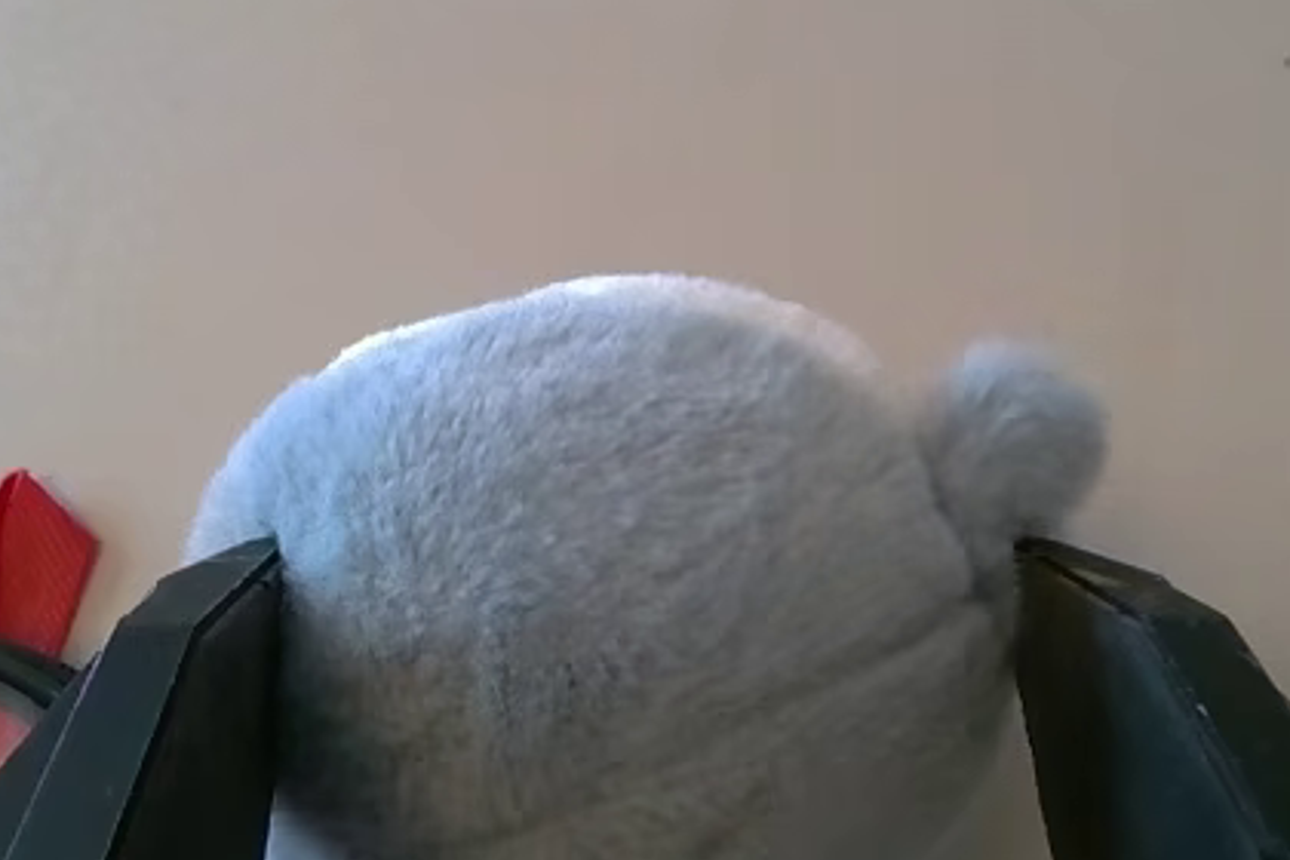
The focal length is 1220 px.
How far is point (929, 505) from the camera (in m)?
0.121
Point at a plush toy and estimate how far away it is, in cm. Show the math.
Location: (603, 609)
Edge pixels: (283, 724), (1013, 555)
Apparent size = √((1013 - 283)² + (724 - 555)²) = 749 px
Real size ≈ 7.5 cm
Distance from the camera = focal length × real size / apparent size = 1220 × 7.5 / 749 = 12.2 cm
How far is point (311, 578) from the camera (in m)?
0.119
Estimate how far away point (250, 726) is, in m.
0.109
